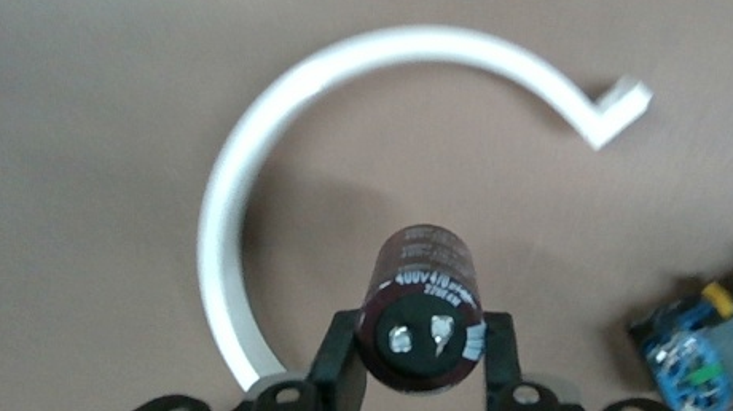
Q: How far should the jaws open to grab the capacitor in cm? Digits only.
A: 2.9
